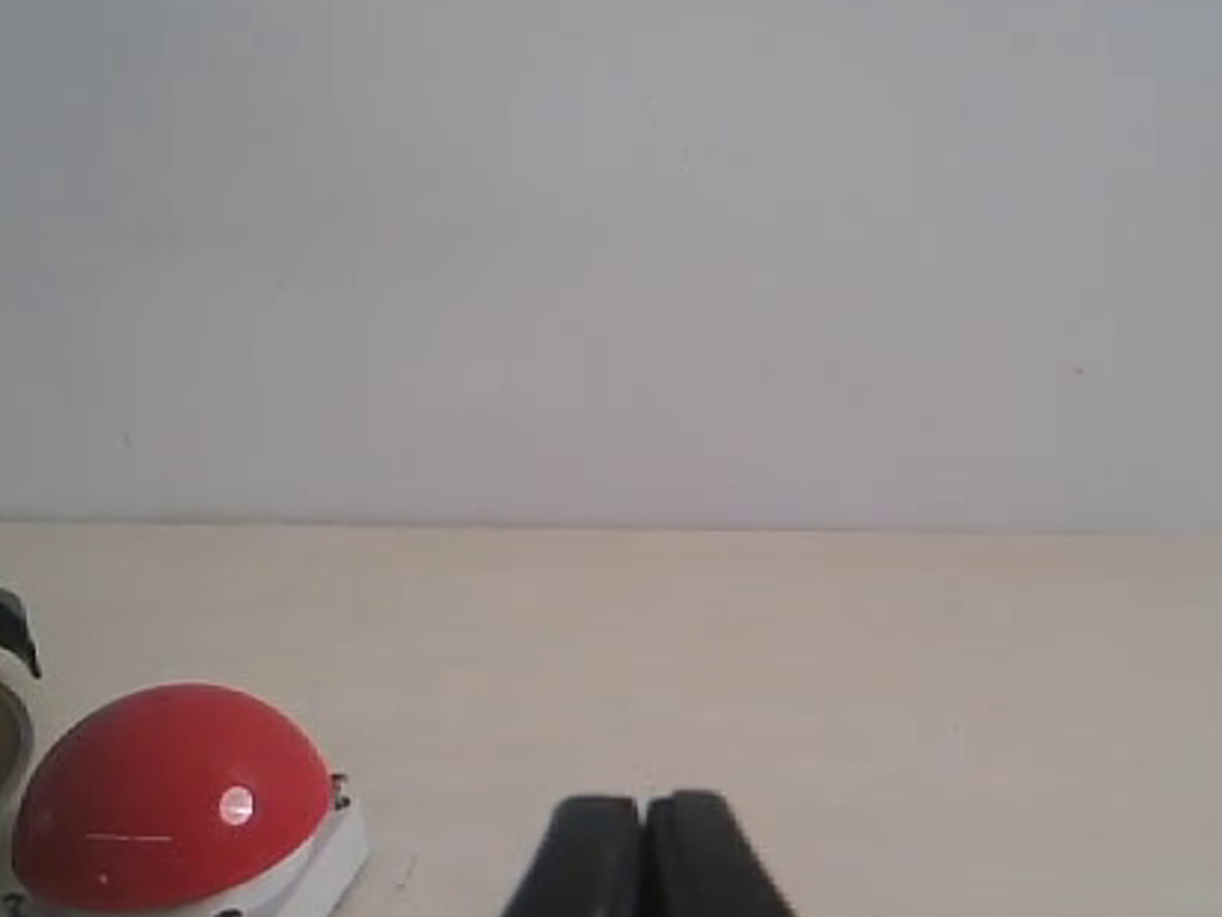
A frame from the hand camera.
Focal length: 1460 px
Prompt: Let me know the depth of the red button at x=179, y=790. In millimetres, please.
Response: Depth: 409 mm.

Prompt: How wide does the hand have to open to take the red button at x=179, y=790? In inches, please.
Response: I'd estimate 3.4 in.

